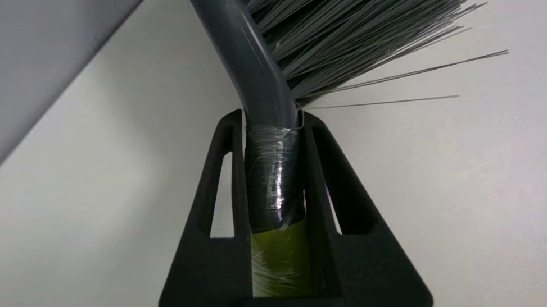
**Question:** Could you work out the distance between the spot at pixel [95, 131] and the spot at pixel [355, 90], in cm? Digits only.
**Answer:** 14.1

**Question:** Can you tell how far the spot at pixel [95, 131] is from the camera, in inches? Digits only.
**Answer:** 7.5

